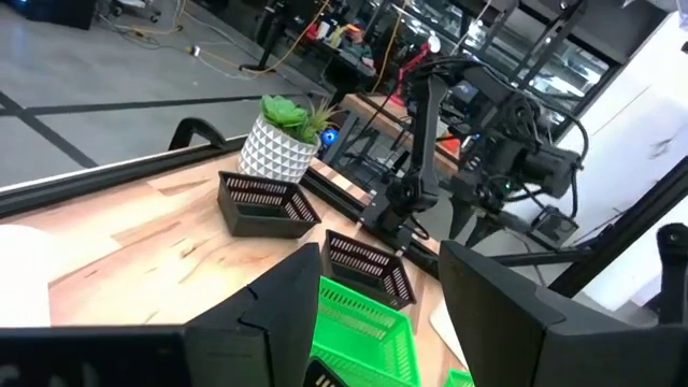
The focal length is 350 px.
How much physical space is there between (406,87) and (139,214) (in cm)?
58.7

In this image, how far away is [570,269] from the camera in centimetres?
69.1

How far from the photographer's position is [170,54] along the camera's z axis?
140.16 inches

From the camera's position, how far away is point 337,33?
3.85 m

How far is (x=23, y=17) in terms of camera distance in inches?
101.59

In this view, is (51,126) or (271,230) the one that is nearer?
(271,230)

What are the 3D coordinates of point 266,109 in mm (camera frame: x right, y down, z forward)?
(-152, -165, 649)

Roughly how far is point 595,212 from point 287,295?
482.1 centimetres

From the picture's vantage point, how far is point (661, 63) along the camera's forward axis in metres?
3.51

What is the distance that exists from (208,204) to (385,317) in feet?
1.08

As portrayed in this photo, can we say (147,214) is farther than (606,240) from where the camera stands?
No

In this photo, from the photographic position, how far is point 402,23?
13.151 feet

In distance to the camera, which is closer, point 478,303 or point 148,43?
point 478,303

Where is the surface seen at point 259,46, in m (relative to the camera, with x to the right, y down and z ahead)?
(-1.242, -2.130, 4.903)

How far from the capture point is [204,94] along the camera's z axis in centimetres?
322.6

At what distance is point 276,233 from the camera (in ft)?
1.88

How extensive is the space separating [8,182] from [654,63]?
5.18m

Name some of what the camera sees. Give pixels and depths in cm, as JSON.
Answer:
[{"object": "plant", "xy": [282, 135], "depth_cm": 63.1}]
